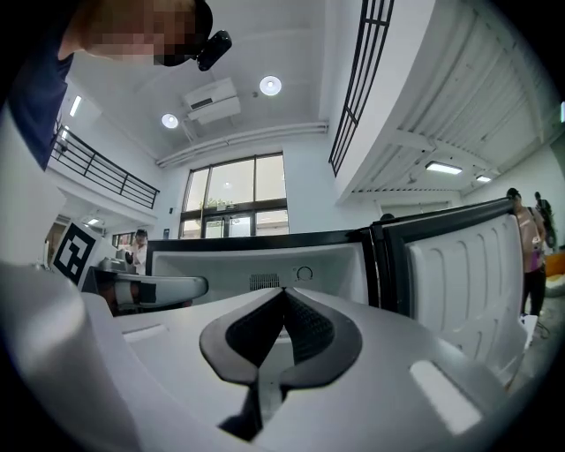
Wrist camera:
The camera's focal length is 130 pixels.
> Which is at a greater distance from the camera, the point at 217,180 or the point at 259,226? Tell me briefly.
That's the point at 217,180.
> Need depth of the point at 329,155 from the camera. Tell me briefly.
11.0 ft from the camera.
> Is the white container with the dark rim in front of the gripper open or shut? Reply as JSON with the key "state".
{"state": "open"}
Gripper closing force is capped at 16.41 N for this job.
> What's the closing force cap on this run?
The gripper closing force is capped at 16.41 N.
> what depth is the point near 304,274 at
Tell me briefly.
Somewhere near 1.2 ft.
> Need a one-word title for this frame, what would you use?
Gripper
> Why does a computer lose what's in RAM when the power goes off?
RAM is volatile memory, so it needs constant power to hold its data.
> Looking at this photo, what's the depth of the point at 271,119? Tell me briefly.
Estimated at 11.6 ft.
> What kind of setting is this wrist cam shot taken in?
Indoor workshop-like space, high ceiling
